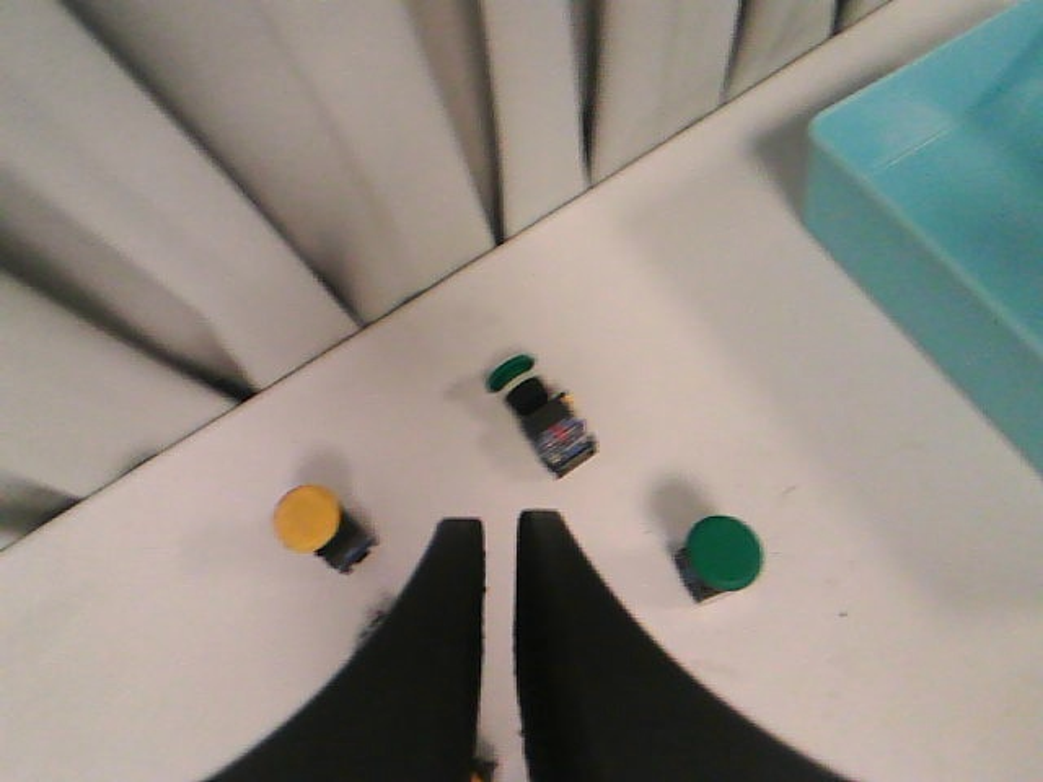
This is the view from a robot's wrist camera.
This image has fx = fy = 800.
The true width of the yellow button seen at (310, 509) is 3.8 cm.
